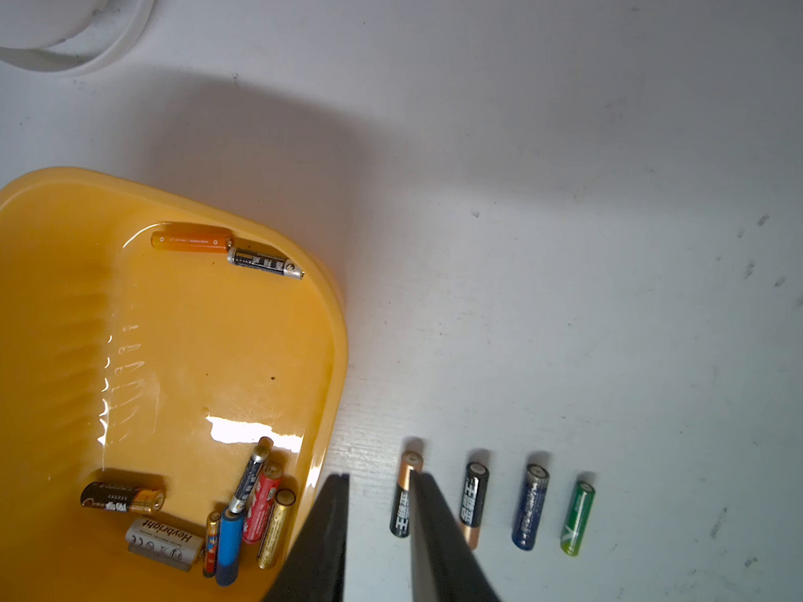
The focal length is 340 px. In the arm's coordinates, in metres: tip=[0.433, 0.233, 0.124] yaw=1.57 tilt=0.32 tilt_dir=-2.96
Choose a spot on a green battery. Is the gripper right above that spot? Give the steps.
Green battery: at (576, 523)
Going straight down, the gripper lands at: (386, 359)
Error right in the picture ≈ 0.118 m
Error up in the picture ≈ -0.093 m
Picture right, in the arm's axes = (cos(yaw), sin(yaw)) = (cos(1.57), sin(1.57)) = (0.001, 1.000)
Picture up, in the arm's axes = (-sin(yaw), cos(yaw)) = (-1.000, 0.001)
Move = error right × picture right + error up × picture up = 0.118 × (0.001, 1.000) + (-0.093) × (-1.000, 0.001) = (0.093, 0.118) m
Target = tip + move = (0.433, 0.233) + (0.093, 0.118) = (0.526, 0.351) m
Length of the move = √(0.093² + 0.118²) = 0.150 m
Lined up (within 0.02 m)? 0.150 ≥ 0.02, so no
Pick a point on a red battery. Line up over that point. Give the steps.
Red battery: at (261, 500)
Going straight down, the gripper lands at: (386, 359)
Error right in the picture ≈ -0.077 m
Error up in the picture ≈ -0.083 m
Picture right, in the arm's axes = (cos(yaw), sin(yaw)) = (cos(1.57), sin(1.57)) = (0.001, 1.000)
Picture up, in the arm's axes = (-sin(yaw), cos(yaw)) = (-1.000, 0.001)
Move = error right × picture right + error up × picture up = -0.077 × (0.001, 1.000) + (-0.083) × (-1.000, 0.001) = (0.083, -0.077) m
Target = tip + move = (0.433, 0.233) + (0.083, -0.077) = (0.516, 0.156) m
Length of the move = √(0.083² + (-0.077)²) = 0.113 m
Lined up before moving (within 0.02 m)? 0.113 ≥ 0.02, so no
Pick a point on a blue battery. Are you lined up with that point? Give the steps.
Blue battery: at (231, 525)
Going straight down, the gripper lands at: (386, 359)
Error right in the picture ≈ -0.097 m
Error up in the picture ≈ -0.100 m
Picture right, in the arm's axes = (cos(yaw), sin(yaw)) = (cos(1.57), sin(1.57)) = (0.001, 1.000)
Picture up, in the arm's axes = (-sin(yaw), cos(yaw)) = (-1.000, 0.001)
Move = error right × picture right + error up × picture up = -0.097 × (0.001, 1.000) + (-0.100) × (-1.000, 0.001) = (0.100, -0.097) m
Target = tip + move = (0.433, 0.233) + (0.100, -0.097) = (0.533, 0.136) m
Length of the move = √(0.100² + (-0.097)²) = 0.139 m
Lined up (within 0.02 m)? 0.139 ≥ 0.02, so no
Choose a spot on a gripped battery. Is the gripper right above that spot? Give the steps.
Gripped battery: at (412, 462)
Going straight down, the gripper lands at: (386, 359)
Error right in the picture ≈ 0.017 m
Error up in the picture ≈ -0.057 m
Picture right, in the arm's axes = (cos(yaw), sin(yaw)) = (cos(1.57), sin(1.57)) = (0.001, 1.000)
Picture up, in the arm's axes = (-sin(yaw), cos(yaw)) = (-1.000, 0.001)
Move = error right × picture right + error up × picture up = 0.017 × (0.001, 1.000) + (-0.057) × (-1.000, 0.001) = (0.057, 0.017) m
Target = tip + move = (0.433, 0.233) + (0.057, 0.017) = (0.490, 0.250) m
Length of the move = √(0.057² + 0.017²) = 0.059 m
Lined up (within 0.02 m)? 0.059 ≥ 0.02, so no
